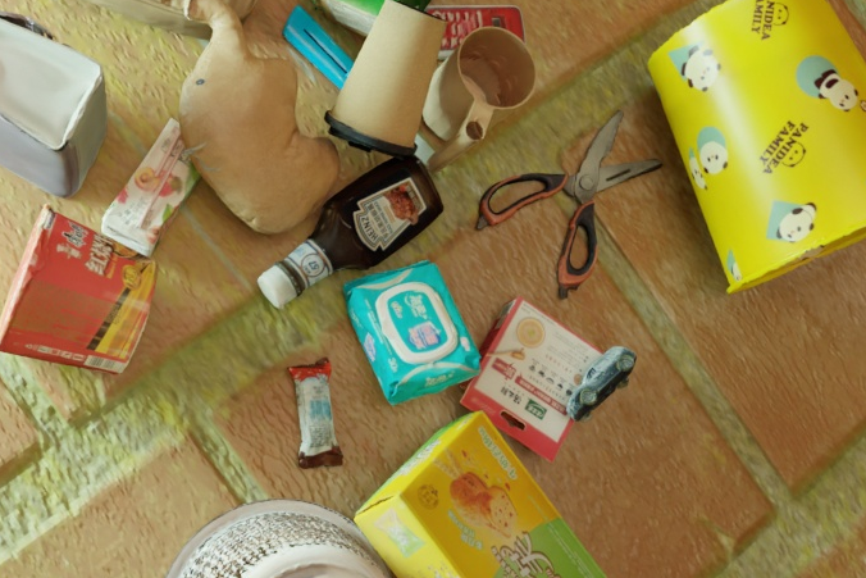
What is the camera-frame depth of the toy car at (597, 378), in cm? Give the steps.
Opposite edges: (567, 413), (634, 352)
Physical span across the view: about 8.8 cm
Apparent span = sqrt((634 - 567)^2 + (413 - 352)^2) = 91 px
Focal length: about 1180 px
Distance = focal length * physical span / apparent span = 1180 * 8.8 / 91 = 114.1 cm
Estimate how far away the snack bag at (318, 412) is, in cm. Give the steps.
Opposite edges: (311, 363), (322, 467)
Physical span across the view: about 9.9 cm
Apparent span = sqrt((322 - 311)^2 + (467 - 363)^2) = 105 px
Distance = focal length * physical span / apparent span = 1180 * 9.9 / 105 = 111.3 cm
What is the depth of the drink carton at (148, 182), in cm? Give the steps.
Opposite edges: (177, 120), (105, 235)
Physical span across the view: about 12.6 cm
Apparent span = sqrt((177 - 105)^2 + (235 - 120)^2) = 136 px
Distance = focal length * physical span / apparent span = 1180 * 12.6 / 136 = 109.3 cm
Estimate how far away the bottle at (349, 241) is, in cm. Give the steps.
Opposite edges: (264, 296), (431, 175)
Physical span across the view: about 19.8 cm
Apparent span = sqrt((431 - 264)^2 + (296 - 175)^2) = 206 px
Distance = focal length * physical span / apparent span = 1180 * 19.8 / 206 = 113.4 cm
